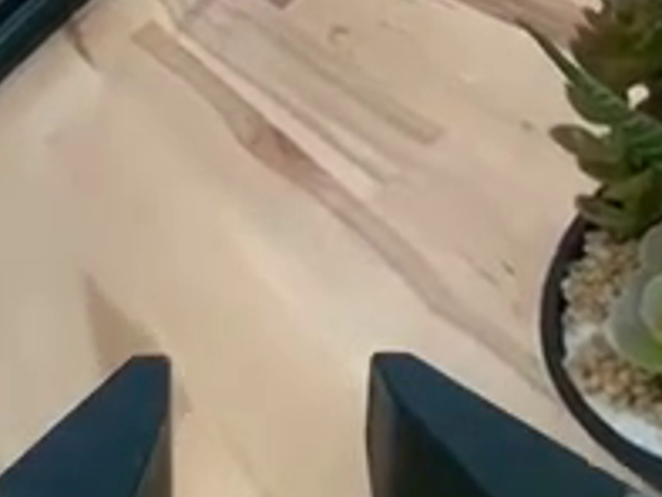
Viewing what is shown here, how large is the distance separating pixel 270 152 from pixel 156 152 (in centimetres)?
7.6

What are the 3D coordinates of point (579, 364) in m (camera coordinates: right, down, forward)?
(0.051, 0.024, 0.242)

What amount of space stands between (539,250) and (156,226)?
18.6 cm

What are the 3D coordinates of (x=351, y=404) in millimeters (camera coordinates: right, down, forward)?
(5, 49, 350)

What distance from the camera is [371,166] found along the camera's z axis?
419 millimetres

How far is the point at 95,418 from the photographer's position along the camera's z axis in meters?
0.087

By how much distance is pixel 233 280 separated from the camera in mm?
421

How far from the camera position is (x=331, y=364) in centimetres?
36.6

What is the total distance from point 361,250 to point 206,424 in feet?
0.269

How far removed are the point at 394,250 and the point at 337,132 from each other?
0.079 m

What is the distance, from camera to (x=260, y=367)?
1.253ft

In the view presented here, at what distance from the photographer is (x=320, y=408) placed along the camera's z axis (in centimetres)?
35.7

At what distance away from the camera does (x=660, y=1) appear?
228 millimetres

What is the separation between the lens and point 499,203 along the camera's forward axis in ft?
1.215

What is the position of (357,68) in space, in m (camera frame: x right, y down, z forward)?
(0.010, -0.076, 0.463)

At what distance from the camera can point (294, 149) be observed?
0.452 metres

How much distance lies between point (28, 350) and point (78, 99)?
0.180 m
